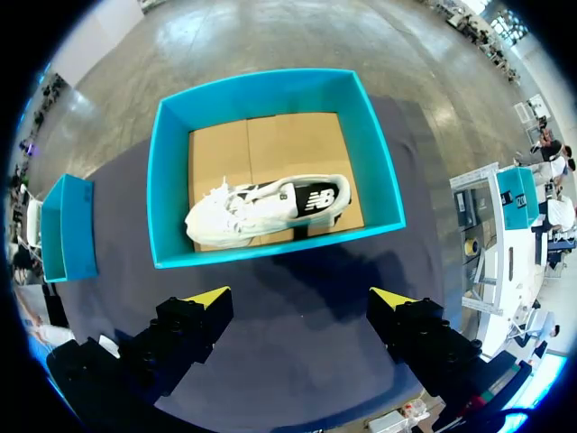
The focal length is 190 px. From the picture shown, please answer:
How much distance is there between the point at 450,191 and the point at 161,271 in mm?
783

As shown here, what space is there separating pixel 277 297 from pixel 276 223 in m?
0.175

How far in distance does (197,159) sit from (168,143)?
0.094m

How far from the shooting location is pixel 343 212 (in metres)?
0.375

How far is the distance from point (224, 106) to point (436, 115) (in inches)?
80.66

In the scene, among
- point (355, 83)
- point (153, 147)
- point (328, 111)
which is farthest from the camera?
point (328, 111)

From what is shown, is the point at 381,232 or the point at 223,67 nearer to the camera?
the point at 381,232

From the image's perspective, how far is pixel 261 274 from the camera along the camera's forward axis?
356 mm

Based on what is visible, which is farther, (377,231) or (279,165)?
(279,165)

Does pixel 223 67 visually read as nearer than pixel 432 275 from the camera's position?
No

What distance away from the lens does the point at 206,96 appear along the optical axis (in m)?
0.260

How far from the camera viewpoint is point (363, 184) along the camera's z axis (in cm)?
35.0

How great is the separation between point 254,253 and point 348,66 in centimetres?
179.5

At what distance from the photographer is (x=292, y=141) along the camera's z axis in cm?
38.1

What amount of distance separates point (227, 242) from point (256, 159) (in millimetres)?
182

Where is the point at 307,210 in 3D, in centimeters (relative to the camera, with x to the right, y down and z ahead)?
(1.2, -1.9, 33.1)

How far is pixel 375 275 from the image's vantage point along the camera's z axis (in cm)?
37.8

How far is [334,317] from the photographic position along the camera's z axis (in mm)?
362

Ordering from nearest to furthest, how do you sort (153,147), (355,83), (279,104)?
(153,147) < (355,83) < (279,104)

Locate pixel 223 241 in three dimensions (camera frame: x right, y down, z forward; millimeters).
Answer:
(-127, 32, 291)

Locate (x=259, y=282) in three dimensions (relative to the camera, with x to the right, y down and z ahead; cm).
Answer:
(-8.2, 12.0, 35.4)

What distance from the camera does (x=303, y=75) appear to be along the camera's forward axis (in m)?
0.263

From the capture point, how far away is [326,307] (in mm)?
363
